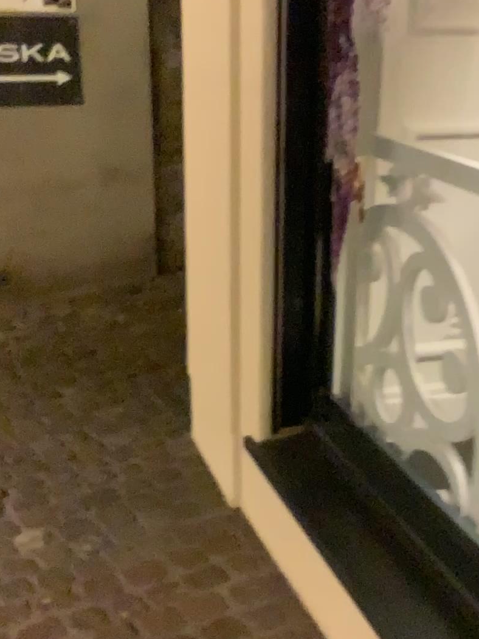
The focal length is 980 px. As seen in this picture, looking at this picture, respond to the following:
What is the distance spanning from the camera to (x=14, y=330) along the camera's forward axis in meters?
4.40

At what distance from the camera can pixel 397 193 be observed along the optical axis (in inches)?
84.6

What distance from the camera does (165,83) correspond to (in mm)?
4933

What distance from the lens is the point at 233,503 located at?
9.13ft

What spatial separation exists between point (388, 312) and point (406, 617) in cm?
80

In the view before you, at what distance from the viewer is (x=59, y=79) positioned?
15.3 ft

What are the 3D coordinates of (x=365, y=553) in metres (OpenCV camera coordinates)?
(0.26, 0.49, 2.04)

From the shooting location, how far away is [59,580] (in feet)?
8.04

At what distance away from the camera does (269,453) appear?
248 cm

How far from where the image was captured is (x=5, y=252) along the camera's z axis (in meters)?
4.81

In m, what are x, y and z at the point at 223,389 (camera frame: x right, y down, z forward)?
(-0.04, 0.20, 2.75)

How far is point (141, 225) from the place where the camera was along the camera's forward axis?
5.00 meters

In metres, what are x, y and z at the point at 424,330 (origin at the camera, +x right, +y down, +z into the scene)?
(0.44, 0.03, 2.32)
